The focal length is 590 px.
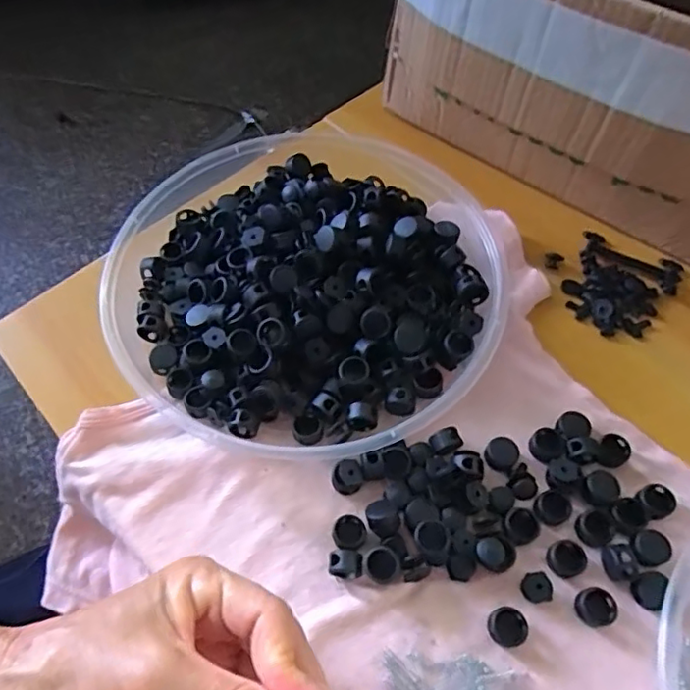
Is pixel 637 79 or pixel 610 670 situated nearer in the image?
pixel 610 670

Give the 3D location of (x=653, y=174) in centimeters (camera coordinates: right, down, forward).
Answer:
(18.4, -10.3, 37.2)

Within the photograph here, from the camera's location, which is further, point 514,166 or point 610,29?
point 514,166

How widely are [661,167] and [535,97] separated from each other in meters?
0.084

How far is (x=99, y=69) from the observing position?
1.488 m

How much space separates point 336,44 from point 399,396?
1.159 m

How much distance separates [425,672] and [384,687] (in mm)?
20

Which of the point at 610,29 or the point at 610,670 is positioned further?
the point at 610,29

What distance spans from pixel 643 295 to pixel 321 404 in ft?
0.730

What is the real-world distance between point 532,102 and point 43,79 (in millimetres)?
1263

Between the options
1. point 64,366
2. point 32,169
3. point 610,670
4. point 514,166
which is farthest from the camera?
point 32,169

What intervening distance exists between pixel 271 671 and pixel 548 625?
0.145 meters

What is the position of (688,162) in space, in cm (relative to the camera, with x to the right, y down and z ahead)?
(19.5, -10.4, 35.5)

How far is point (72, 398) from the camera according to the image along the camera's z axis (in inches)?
14.38

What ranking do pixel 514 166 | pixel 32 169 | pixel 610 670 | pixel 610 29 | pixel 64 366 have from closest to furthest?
pixel 610 670 < pixel 610 29 < pixel 64 366 < pixel 514 166 < pixel 32 169

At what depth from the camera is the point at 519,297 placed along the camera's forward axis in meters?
0.386

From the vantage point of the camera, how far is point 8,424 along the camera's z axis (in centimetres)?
87.6

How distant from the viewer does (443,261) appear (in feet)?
1.203

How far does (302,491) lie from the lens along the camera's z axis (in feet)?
1.052

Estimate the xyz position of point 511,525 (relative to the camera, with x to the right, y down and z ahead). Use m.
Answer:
(0.084, 0.092, 0.312)

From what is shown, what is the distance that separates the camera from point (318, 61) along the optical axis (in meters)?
1.299

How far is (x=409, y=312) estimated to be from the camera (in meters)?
0.349

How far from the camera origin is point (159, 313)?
36.2cm
